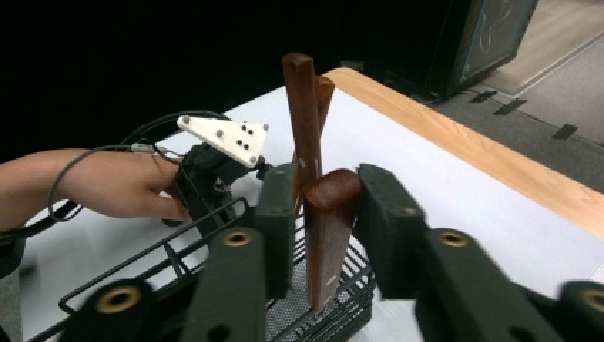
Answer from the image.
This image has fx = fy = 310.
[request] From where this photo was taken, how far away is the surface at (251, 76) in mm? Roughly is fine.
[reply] 1221
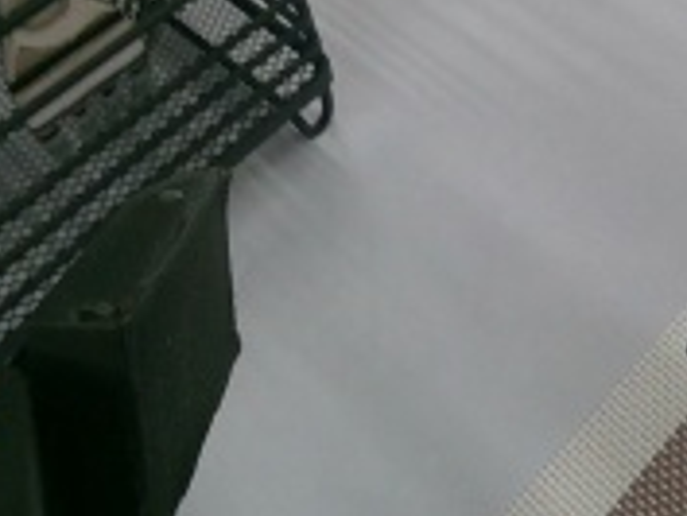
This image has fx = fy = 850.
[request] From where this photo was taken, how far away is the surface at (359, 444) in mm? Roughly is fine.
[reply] 182
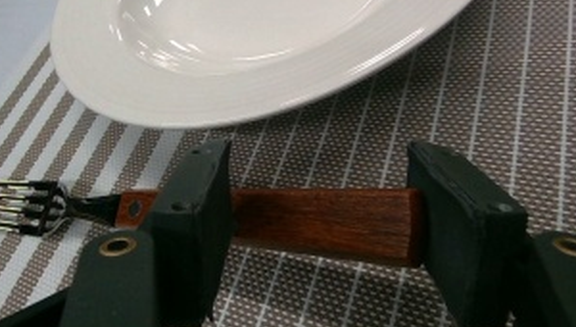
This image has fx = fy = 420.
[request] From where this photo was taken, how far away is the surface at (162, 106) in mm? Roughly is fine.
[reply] 144
